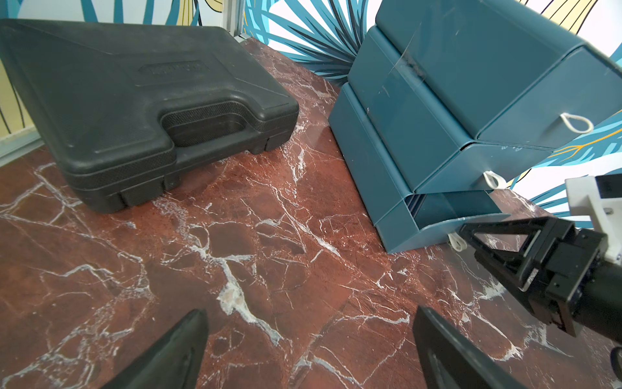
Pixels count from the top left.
How far must the jaws travel forward to reach the level of the black case at pixel (145, 101)?

15 cm

left or right to line up w/ the black case at pixel (145, 101)?

left

Find the gripper-frame vertical offset from the pointing axis to the black case at pixel (145, 101).

up: 7 cm

